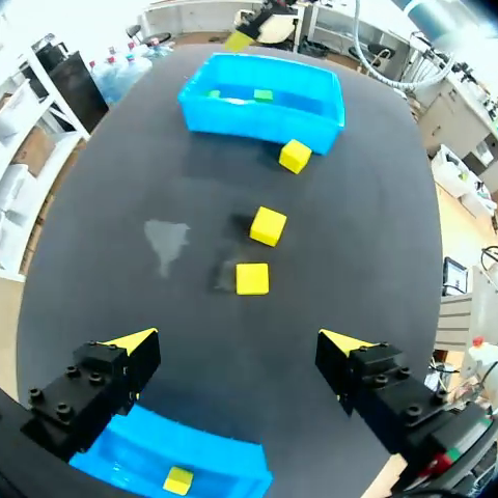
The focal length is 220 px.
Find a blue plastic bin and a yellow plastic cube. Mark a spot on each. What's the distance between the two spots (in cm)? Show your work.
Blue plastic bin: at (270, 121), depth ≈ 25.3 cm
Yellow plastic cube: at (267, 225), depth ≈ 23.1 cm
Difference in the image plane ≈ 14.7 cm
Depth difference = 25.3 − 23.1 = 2.2 cm
Straight-line distance = √(difference in the image plane² + depth difference²) = √(14.7² + 2.2²) = 14.9 cm
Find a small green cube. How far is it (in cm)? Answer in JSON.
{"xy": [263, 95], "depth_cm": 28.1}
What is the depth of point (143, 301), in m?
0.240
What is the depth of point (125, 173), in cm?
28.6
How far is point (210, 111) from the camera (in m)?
0.254
